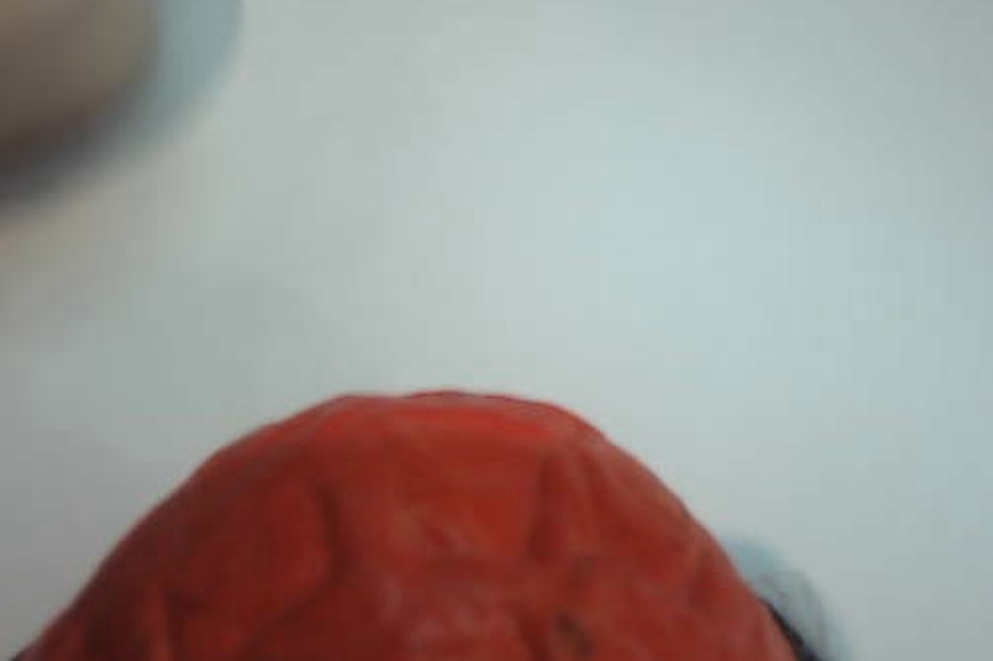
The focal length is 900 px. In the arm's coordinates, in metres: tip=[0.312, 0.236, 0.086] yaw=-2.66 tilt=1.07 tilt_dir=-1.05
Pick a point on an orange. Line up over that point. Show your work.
Orange: at (409, 590)
Where the gripper would land: (432, 618)
Error right in the image ≈ 0.002 m
Error up in the image ≈ -0.002 m
Image right, in the arm's axes = (cos(yaw), sin(yaw)) = (cos(-2.66), sin(-2.66)) = (-0.886, -0.463)
Image up, in the arm's axes = (-sin(yaw), cos(yaw)) = (0.463, -0.886)
Move = error right × image right + error up × image up = 0.002 × (-0.886, -0.463) + (-0.002) × (0.463, -0.886) = (-0.003, 0.001) m
New position = tip + move = (0.312, 0.236) + (-0.003, 0.001) = (0.309, 0.237) m
Distance to move = √((-0.003)² + 0.001²) = 0.003 m
Lined up before moving (within 0.02 m)? 0.003 < 0.02, so yes
